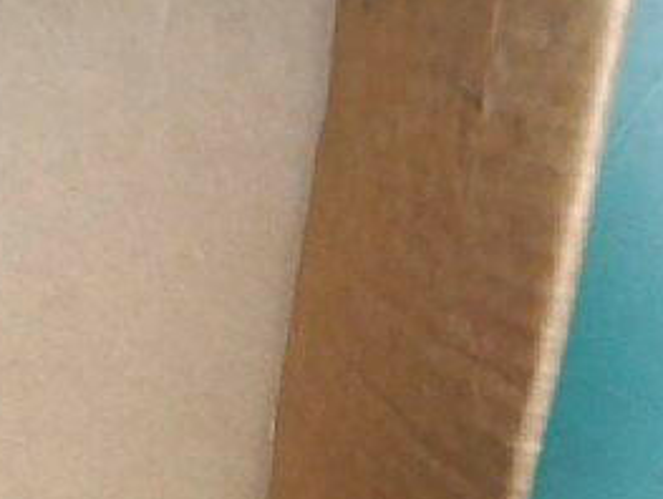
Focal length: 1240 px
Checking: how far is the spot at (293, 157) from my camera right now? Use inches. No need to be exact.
Around 9 in.
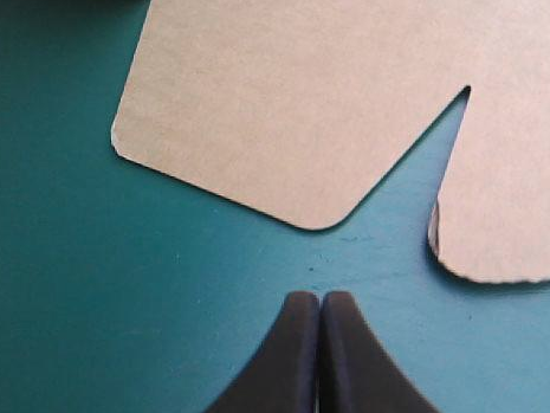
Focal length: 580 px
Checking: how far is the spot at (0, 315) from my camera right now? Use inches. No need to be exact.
Around 10 in.
